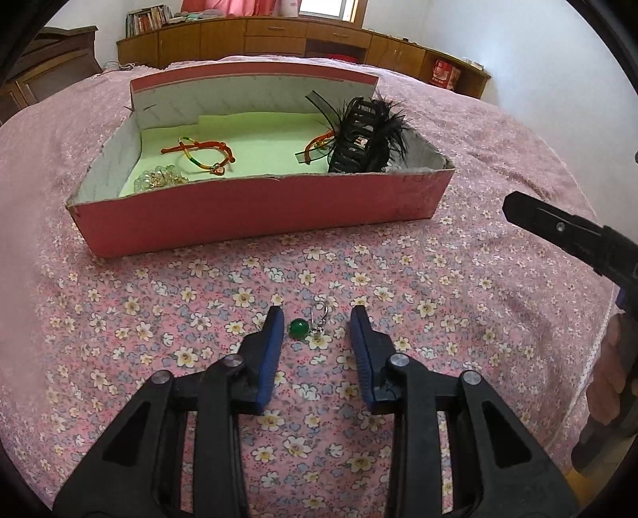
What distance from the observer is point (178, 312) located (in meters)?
0.116

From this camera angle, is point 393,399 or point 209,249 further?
point 209,249

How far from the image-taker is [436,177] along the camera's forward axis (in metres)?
0.157

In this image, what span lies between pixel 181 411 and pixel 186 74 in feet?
0.863

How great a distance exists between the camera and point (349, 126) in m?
0.180

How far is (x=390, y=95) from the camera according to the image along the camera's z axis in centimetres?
39.2

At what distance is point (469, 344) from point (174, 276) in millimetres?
182

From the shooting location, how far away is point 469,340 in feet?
0.406

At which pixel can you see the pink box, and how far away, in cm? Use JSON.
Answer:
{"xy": [255, 211], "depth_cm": 13.2}

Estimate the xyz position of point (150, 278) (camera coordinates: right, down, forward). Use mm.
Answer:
(-98, 14, 122)

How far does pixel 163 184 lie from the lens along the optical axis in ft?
0.542

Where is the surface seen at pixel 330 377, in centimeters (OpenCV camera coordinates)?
(0.7, 5.8, 10.5)

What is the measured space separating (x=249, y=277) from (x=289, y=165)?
119 millimetres

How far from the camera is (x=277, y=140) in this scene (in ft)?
0.769

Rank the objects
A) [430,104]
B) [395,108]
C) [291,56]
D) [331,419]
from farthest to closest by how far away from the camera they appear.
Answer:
[291,56] > [430,104] > [395,108] > [331,419]

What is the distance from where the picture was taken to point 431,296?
14.3cm

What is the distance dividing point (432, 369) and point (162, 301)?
15.3 cm

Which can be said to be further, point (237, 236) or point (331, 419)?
point (237, 236)

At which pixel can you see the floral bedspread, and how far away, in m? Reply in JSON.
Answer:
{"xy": [459, 287], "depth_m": 0.151}
